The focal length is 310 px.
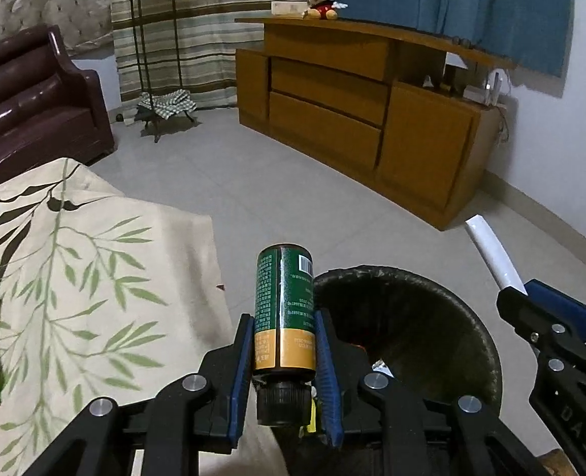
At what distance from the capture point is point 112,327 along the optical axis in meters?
0.148

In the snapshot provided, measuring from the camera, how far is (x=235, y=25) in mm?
1680

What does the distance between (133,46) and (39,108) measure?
75.4 centimetres

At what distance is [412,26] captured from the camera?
1.215 meters

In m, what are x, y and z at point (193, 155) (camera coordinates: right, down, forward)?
(-0.529, -0.441, 1.565)

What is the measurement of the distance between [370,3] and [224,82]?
113.1 cm

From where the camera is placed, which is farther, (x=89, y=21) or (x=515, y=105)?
(x=89, y=21)

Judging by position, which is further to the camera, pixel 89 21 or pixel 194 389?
pixel 89 21

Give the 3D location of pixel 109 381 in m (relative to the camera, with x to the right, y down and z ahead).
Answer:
(-0.091, 0.072, 0.124)

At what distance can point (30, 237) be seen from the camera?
0.211 meters

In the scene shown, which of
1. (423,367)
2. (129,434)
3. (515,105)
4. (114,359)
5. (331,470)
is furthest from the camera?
(515,105)

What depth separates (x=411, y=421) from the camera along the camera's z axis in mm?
60

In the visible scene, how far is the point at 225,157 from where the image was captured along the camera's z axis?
5.056ft

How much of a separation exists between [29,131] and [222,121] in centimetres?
123.8

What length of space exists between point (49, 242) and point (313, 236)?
955mm

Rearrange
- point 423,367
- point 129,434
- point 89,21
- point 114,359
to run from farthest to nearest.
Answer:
point 89,21
point 423,367
point 114,359
point 129,434

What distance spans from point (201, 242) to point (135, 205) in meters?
0.065

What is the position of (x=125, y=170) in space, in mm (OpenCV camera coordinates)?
(-889, -367, 1468)

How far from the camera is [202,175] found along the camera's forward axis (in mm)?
1414

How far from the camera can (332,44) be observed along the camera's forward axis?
3.433ft

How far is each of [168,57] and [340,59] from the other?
1.242 metres

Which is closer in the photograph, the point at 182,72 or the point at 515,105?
the point at 515,105

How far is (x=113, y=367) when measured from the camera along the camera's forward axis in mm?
130
